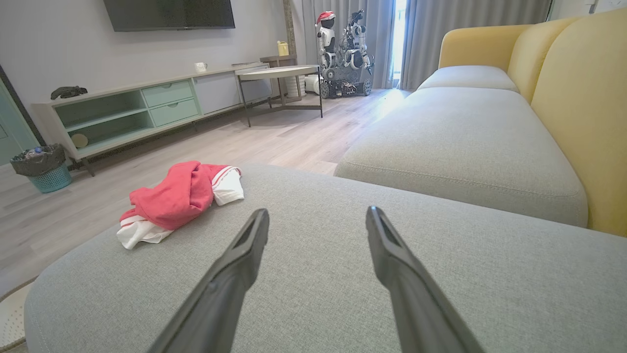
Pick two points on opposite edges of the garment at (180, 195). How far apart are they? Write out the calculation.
True span ≈ 22.7 cm
Opposite edges: (121, 226), (236, 167)
Span in the image = √((236 − 121)² + (226 − 167)²) = 129 px
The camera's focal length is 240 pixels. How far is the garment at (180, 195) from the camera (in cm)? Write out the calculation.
Distance = focal length × true span ÷ span in the image = 240 × 22.7 ÷ 129 = 42.2 cm
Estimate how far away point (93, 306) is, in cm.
29.0
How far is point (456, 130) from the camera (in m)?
0.70
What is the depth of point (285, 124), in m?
2.30
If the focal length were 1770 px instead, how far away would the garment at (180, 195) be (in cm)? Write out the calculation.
Distance = focal length × true span ÷ span in the image = 1770 × 22.7 ÷ 129 = 311.5 cm
